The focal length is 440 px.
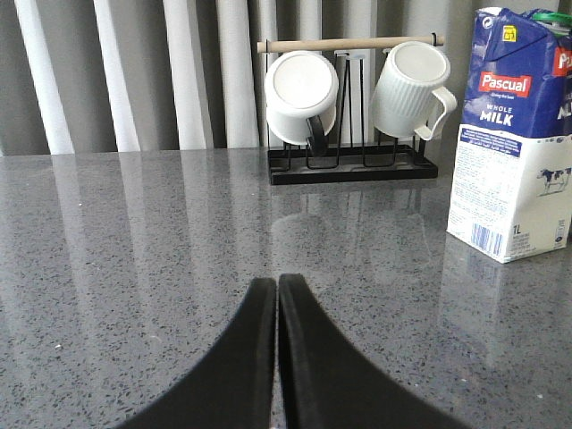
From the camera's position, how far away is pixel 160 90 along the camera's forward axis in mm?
753

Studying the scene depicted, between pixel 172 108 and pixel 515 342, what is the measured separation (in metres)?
0.65

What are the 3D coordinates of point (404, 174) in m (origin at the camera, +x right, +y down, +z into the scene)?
(0.155, -0.026, 0.579)

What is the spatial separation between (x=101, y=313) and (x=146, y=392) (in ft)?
0.32

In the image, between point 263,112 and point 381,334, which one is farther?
point 263,112

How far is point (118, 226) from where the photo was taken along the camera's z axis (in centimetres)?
47.1

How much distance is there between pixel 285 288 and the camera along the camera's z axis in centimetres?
10.3

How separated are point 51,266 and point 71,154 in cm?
42.2

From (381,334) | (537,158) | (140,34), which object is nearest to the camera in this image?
(381,334)

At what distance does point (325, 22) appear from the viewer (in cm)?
72.5

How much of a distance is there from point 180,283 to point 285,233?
4.83 inches

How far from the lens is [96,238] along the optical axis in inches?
17.62

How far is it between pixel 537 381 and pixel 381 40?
0.44 m

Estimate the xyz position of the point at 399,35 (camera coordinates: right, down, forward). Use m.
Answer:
(0.193, -0.273, 0.756)

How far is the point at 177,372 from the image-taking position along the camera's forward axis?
0.27 metres

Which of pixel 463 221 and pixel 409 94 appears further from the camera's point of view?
pixel 409 94

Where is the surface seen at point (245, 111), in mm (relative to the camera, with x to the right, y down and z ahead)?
(-70, -142, 744)

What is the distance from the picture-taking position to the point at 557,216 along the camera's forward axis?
0.38 meters

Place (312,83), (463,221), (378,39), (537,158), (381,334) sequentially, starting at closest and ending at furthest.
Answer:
1. (381,334)
2. (537,158)
3. (463,221)
4. (312,83)
5. (378,39)

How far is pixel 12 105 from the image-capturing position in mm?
767

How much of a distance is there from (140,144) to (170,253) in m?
0.40

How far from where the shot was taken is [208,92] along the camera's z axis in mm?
751

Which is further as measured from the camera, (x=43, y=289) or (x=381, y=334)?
(x=43, y=289)
